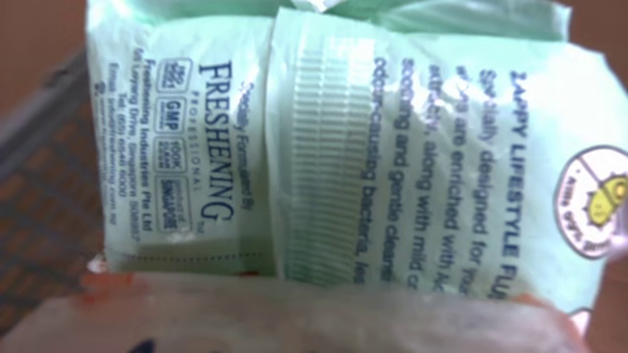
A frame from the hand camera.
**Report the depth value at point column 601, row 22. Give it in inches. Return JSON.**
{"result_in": 15.5}

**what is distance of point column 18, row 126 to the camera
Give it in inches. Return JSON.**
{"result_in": 12.1}

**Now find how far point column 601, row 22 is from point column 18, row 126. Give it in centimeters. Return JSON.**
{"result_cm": 66.8}

